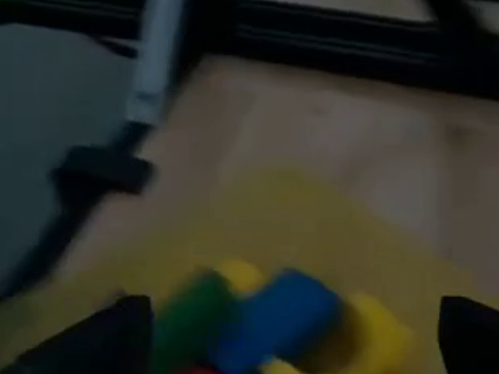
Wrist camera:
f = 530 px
**Question:** Is the blue block near [289, 311] more than 1.3 cm wide, edge to edge?
**Answer:** yes

